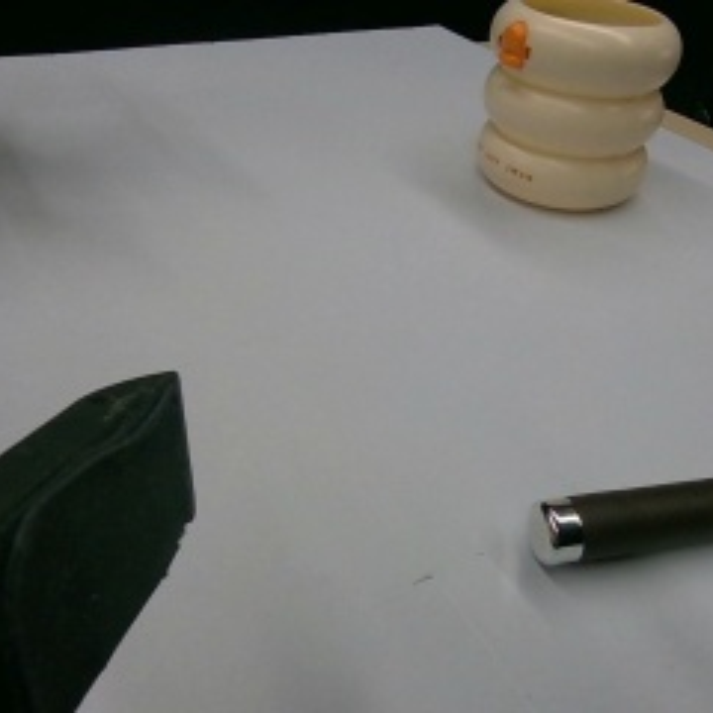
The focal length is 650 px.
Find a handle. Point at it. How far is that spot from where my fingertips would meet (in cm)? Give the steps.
Where the fingertips would meet: pixel (498, 393), depth ≈ 11.2 cm
Handle: pixel (681, 515), depth ≈ 19.1 cm
Forward = object depth - fingertip depth = 19.1 - 11.2 = 7.9 cm
Right of the fingertips ≈ 6.1 cm
Down from the fingertips ≈ 4.1 cm
Straight-line distance = √(forward² + right² + down²) = √(7.9² + 6.1² + 4.1²) = 10.8 cm
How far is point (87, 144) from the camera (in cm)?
38.9
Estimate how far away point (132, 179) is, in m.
0.359
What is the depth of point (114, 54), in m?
0.517
